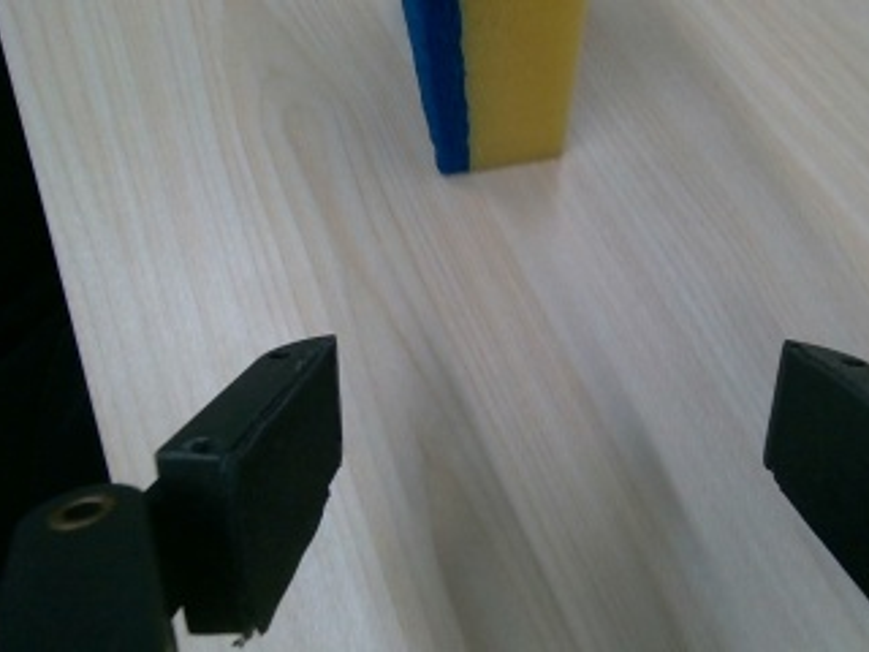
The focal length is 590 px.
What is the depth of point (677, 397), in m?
0.139
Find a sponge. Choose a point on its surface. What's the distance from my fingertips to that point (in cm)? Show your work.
Where the fingertips would meet: at (542, 360), depth: about 11.2 cm
Sponge: at (495, 47), depth: about 12.3 cm
Forward = object depth - fingertip depth = 12.3 - 11.2 = 1.1 cm
Right of the fingertips: about -0.9 cm
Down from the fingertips: about -6.5 cm
Total distance = sqrt(forward^2 + right^2 + down^2) = sqrt(1.1^2 + (-0.9)^2 + (-6.5)^2) = 6.7 cm
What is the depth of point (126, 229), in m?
0.156
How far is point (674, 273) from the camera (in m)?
0.149
